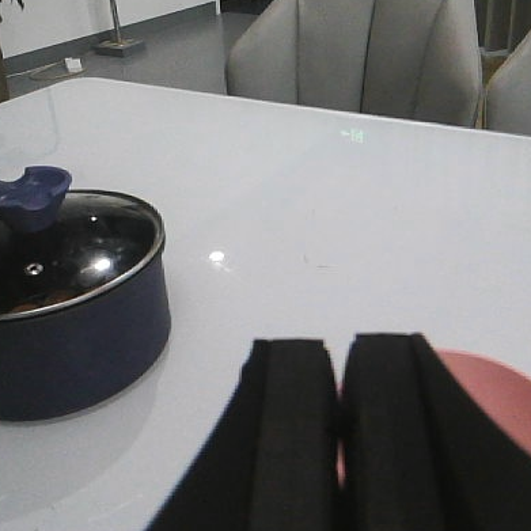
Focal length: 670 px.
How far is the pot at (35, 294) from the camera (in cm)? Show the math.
True size ~ 17.1 cm
Opposite edges: (31, 167), (31, 418)
Apparent size = 418 - 167 = 251 px
Distance = focal length * true size / apparent size = 670 * 17.1 / 251 = 45.6 cm
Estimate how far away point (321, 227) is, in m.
0.675
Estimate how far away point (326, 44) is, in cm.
126.8
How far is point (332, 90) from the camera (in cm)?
128.9
